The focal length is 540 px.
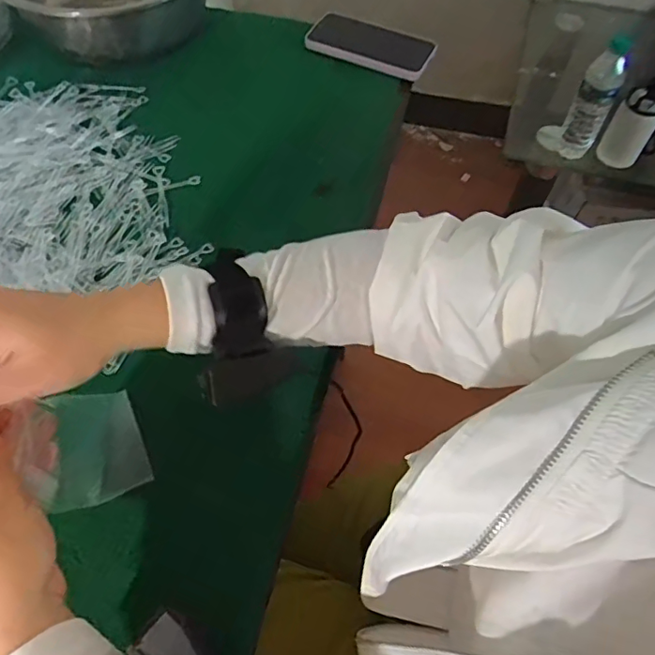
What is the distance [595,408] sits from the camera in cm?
23.2

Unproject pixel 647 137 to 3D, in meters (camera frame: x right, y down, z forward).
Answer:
(0.575, -0.341, 0.969)

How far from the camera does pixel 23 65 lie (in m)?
0.714

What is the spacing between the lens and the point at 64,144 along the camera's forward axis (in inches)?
22.54

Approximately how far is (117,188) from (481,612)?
494mm

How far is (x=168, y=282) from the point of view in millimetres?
339

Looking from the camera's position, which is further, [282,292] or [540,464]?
[282,292]

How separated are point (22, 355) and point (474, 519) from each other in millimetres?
256

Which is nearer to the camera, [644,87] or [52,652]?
[52,652]

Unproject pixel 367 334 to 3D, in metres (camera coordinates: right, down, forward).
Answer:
(0.030, 0.005, 0.406)

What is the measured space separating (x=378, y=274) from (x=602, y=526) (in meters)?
0.208

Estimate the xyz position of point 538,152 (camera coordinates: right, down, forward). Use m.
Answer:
(0.421, -0.350, 1.077)

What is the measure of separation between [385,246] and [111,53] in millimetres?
470

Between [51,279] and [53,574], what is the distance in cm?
26.5

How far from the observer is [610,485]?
223 millimetres

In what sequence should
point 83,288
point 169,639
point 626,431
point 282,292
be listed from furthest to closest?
point 83,288 > point 282,292 > point 169,639 > point 626,431

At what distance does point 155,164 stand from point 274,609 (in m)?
0.458

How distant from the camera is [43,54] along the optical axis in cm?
70.2

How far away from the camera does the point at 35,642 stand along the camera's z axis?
0.274 meters

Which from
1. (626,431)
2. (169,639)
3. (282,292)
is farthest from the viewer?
(282,292)

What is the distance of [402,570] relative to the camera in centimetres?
29.9

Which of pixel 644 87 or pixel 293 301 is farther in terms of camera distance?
pixel 644 87

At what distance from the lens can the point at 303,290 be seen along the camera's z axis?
1.218 ft
